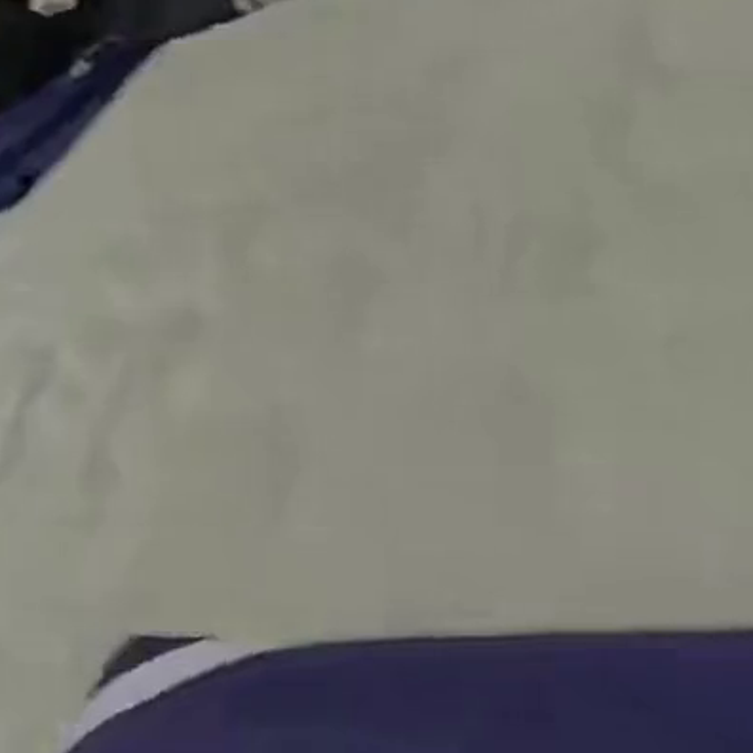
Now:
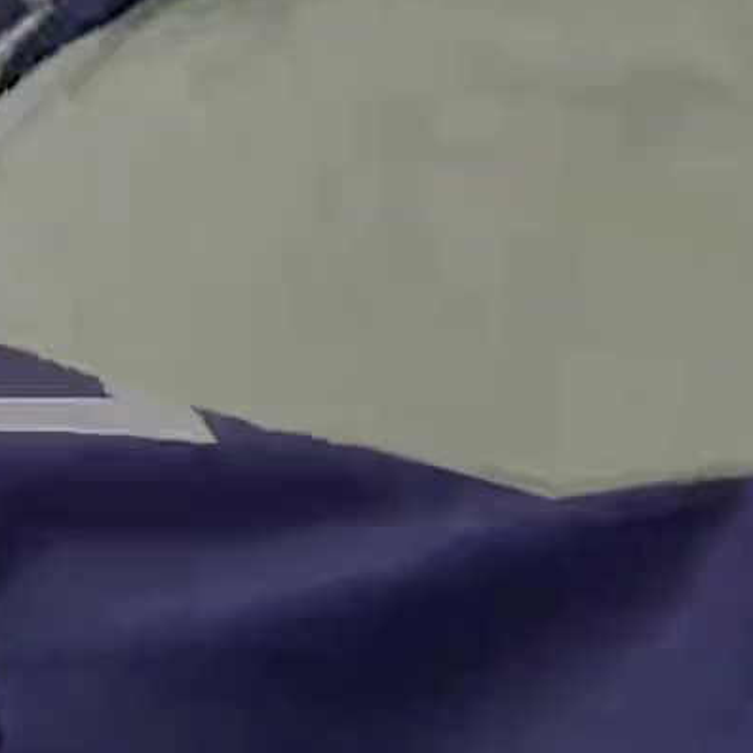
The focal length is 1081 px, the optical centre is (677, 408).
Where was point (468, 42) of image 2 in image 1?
[84, 294]
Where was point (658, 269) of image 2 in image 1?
[146, 461]
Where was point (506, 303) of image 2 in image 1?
[68, 490]
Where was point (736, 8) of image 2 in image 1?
[238, 262]
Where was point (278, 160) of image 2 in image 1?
out of view
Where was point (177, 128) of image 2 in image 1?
out of view
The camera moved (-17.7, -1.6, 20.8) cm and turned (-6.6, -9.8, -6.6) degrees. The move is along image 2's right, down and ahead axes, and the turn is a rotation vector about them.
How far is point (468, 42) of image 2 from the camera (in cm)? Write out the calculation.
In image 1: (84, 294)
Lens distortion: too large to triangulate
Depth by eye ≈ 54.1 cm
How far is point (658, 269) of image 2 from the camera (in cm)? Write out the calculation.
In image 1: (146, 461)
Lens distortion: too large to triangulate
Depth by eye ≈ 35.2 cm
